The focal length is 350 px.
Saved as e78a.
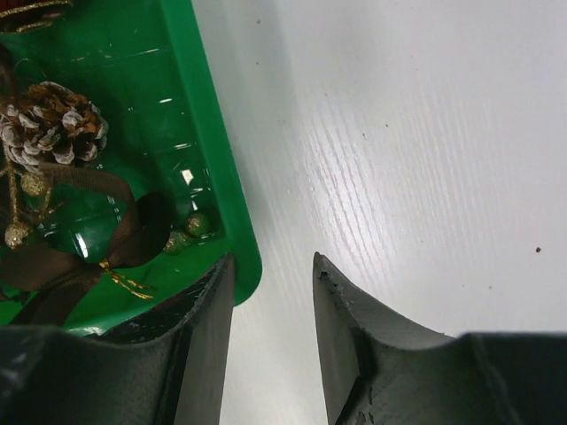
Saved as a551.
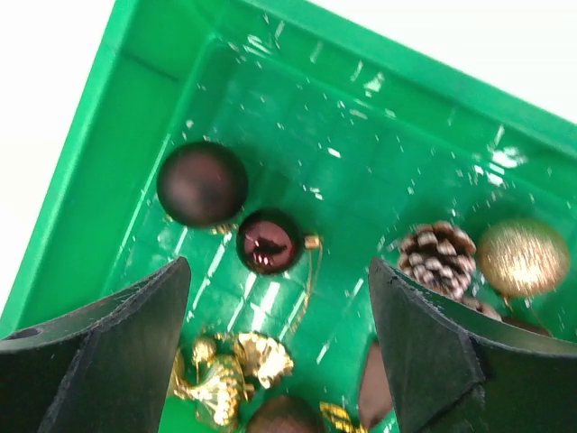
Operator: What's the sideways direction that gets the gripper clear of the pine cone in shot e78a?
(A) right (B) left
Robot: (A) right
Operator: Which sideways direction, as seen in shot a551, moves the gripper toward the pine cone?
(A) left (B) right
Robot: (B) right
